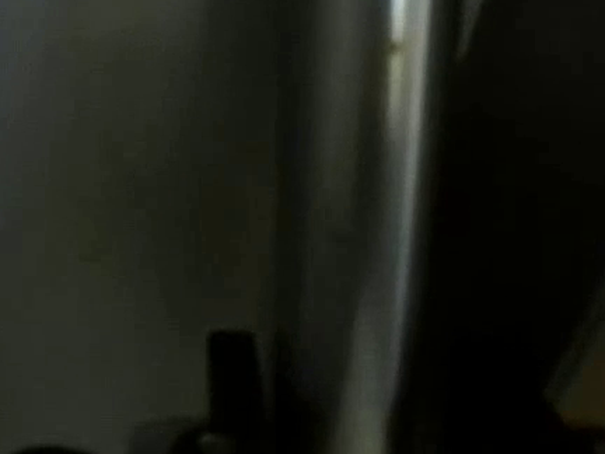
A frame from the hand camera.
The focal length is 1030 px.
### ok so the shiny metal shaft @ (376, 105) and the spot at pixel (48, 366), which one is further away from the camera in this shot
the spot at pixel (48, 366)

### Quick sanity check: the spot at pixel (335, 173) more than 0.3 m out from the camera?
no

